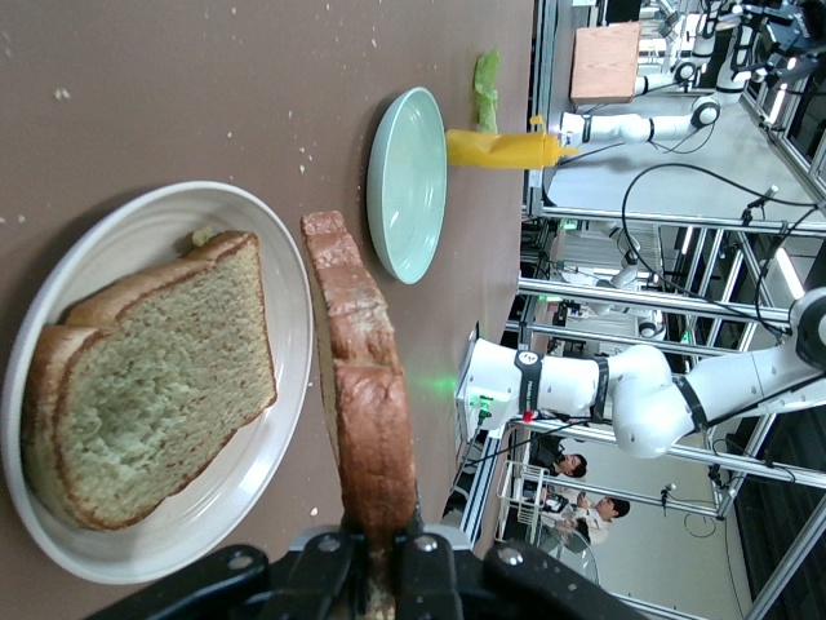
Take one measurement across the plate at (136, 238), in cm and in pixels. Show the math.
Actual span ≈ 18.2 cm
Edges: (78, 575), (233, 187)
Span in the image = √((233 − 78)² + (575 − 187)²) = 418 px
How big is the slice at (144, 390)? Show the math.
Actual span ≈ 13.6 cm
Edges: (24, 463), (264, 319)
Span in the image = √((264 − 24)² + (463 − 319)²) = 280 px
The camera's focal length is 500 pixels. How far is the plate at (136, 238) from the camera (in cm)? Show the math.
Distance from the camera = focal length × actual span ÷ span in the image = 500 × 18.2 ÷ 418 = 21.8 cm
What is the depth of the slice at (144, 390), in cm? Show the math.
Distance from the camera = focal length × actual span ÷ span in the image = 500 × 13.6 ÷ 280 = 24.3 cm
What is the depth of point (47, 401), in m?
0.179
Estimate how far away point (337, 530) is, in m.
0.124
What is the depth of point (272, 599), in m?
0.090
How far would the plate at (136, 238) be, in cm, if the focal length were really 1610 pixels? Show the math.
Distance from the camera = focal length × actual span ÷ span in the image = 1610 × 18.2 ÷ 418 = 70.1 cm
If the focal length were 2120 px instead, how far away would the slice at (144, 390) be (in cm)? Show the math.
Distance from the camera = focal length × actual span ÷ span in the image = 2120 × 13.6 ÷ 280 = 103.0 cm
